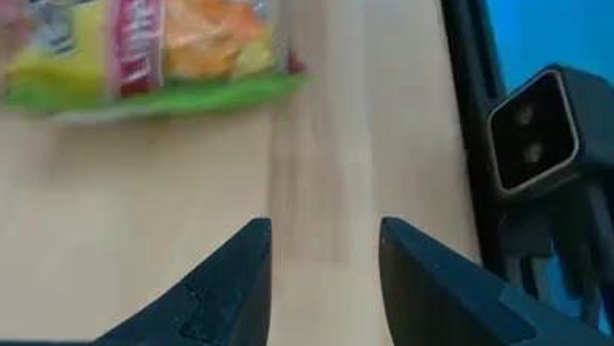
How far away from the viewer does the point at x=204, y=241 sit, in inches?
Roughly 8.0 inches from the viewpoint.
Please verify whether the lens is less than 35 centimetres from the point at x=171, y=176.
yep
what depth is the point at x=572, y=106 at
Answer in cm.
Depth: 19.6 centimetres.
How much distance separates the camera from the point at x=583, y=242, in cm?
Roughly 19.9 centimetres.
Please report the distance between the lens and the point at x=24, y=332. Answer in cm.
Roughly 16.7 centimetres.
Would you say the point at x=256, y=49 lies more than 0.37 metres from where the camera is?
nope
